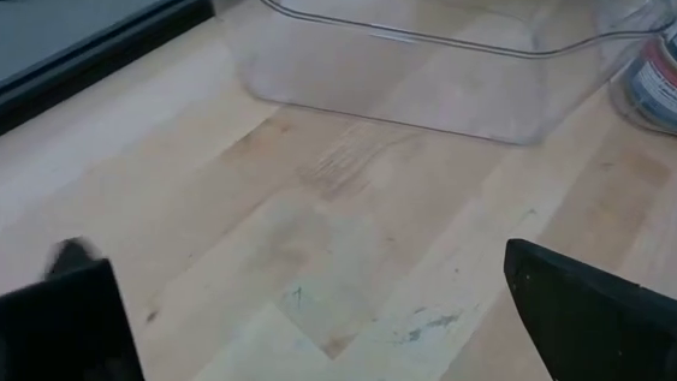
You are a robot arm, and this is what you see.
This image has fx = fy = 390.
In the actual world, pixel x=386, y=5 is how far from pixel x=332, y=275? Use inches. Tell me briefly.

Somewhere around 9.7in.

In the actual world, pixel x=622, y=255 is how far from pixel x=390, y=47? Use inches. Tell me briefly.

Somewhere around 7.5in.

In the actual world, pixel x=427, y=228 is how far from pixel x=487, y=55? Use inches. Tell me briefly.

Somewhere around 4.3in.

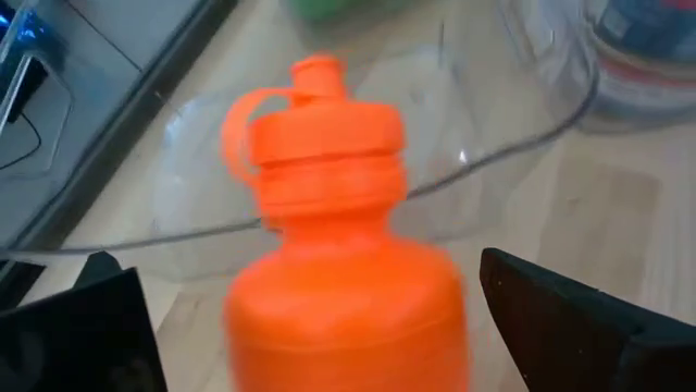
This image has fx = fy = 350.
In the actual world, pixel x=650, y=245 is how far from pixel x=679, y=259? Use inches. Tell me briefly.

Somewhere around 0.5in.

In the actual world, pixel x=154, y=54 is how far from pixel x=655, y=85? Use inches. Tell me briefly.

Somewhere around 13.5in.

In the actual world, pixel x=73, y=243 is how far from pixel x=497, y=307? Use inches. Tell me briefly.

Somewhere around 11.4in.

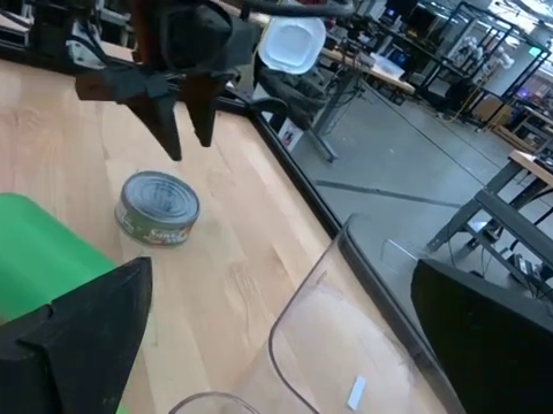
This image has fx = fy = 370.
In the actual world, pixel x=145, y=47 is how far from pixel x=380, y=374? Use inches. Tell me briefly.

Somewhere around 15.4in.

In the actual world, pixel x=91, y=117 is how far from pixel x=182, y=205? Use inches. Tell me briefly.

Somewhere around 9.5in.

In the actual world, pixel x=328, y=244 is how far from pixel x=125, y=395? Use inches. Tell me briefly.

Somewhere around 13.6in.

